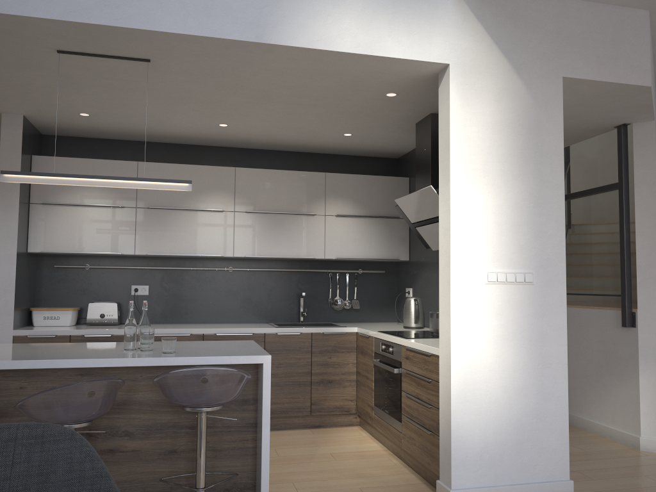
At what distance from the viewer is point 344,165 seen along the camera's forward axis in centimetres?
561

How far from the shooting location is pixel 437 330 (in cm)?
408

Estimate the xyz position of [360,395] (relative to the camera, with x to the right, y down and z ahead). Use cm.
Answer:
(28, 125, 476)

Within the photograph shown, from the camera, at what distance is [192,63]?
131 inches

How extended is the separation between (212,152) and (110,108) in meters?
1.23

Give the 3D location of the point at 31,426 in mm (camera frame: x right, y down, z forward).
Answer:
(-675, 412, 1294)

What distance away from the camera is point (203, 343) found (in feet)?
11.5

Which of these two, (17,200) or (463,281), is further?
(17,200)

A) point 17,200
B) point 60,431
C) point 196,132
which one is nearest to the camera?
point 60,431

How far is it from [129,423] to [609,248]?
381 cm

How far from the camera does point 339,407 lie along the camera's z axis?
4839 millimetres

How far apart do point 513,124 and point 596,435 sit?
9.38ft

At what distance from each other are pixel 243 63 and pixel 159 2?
1.90 feet

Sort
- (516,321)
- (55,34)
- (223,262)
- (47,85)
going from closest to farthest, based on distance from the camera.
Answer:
(55,34)
(516,321)
(47,85)
(223,262)

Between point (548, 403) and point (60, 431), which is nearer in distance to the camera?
point (60, 431)

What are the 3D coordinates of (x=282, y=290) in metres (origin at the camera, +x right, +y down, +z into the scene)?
(-0.43, 0.42, 5.39)

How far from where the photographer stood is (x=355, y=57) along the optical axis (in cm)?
322

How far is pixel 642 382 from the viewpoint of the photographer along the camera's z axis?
169 inches

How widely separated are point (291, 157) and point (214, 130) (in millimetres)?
945

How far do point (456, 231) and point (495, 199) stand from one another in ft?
1.04

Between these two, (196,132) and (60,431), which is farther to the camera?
(196,132)

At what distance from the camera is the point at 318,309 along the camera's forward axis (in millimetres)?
5462

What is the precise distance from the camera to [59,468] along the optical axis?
126 cm
